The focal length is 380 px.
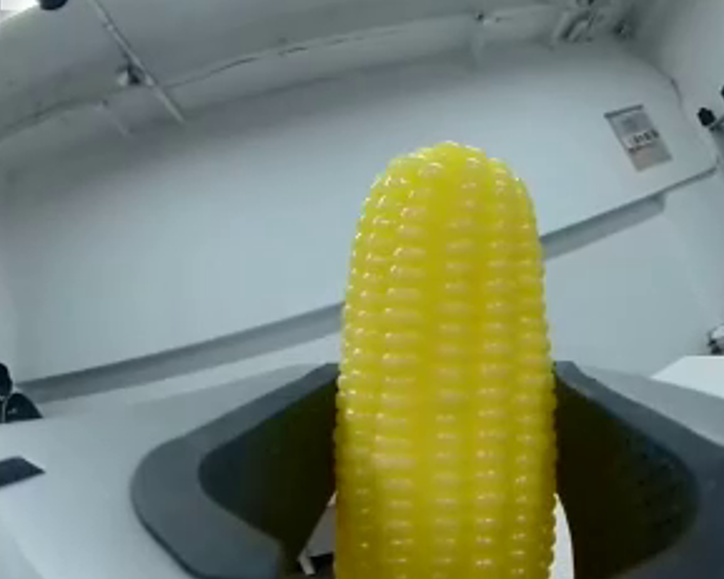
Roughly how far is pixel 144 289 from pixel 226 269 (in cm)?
58.9

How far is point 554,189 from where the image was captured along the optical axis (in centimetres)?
233.4

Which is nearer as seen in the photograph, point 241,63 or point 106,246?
point 241,63

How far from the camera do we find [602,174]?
2.317 meters

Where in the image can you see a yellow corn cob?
(442, 452)

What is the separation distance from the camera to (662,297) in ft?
7.278

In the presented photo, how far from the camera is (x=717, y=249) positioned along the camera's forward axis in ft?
7.163

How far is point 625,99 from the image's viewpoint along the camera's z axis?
7.795 ft

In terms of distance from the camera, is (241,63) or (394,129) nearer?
(241,63)

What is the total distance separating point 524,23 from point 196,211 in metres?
2.897

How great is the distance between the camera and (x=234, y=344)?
2.499 meters

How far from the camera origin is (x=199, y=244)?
2.468 metres

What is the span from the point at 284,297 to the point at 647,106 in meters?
3.237

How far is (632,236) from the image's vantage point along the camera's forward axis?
7.514ft

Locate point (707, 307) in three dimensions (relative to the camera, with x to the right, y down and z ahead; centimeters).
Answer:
(250.4, 30.2, 216.1)

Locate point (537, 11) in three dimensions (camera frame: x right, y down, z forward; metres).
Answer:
(1.242, -2.007, 2.060)

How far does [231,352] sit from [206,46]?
201.6 cm
